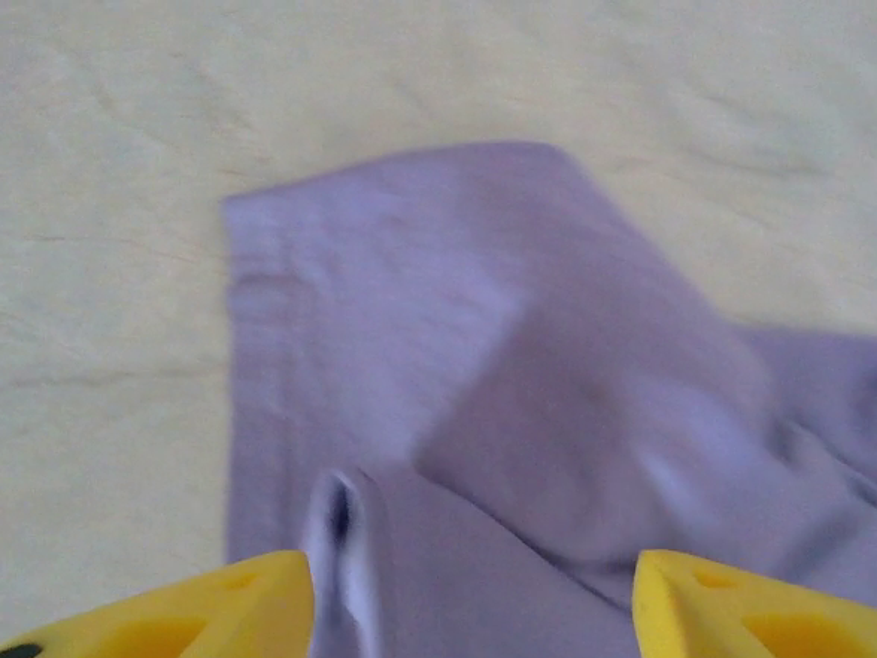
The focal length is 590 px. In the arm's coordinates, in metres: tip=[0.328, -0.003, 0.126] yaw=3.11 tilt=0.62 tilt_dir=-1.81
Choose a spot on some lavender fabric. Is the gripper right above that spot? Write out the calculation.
Lavender fabric: at (492, 403)
Going straight down, the gripper lands at: (426, 514)
Error right in the image ≈ 0.023 m
Error up in the image ≈ 0.037 m
Image right, in the arm's axes = (cos(yaw), sin(yaw)) = (cos(3.11), sin(3.11)) = (-1.000, 0.032)
Image up, in the arm's axes = (-sin(yaw), cos(yaw)) = (-0.032, -1.000)
Move = error right × image right + error up × image up = 0.023 × (-1.000, 0.032) + 0.037 × (-0.032, -1.000) = (-0.024, -0.036) m
Goal = tip + move = (0.328, -0.003) + (-0.024, -0.036) = (0.304, -0.039) m
Distance to move = √((-0.024)² + (-0.036)²) = 0.043 m
Lined up (within 0.02 m)? 0.043 ≥ 0.02, so no
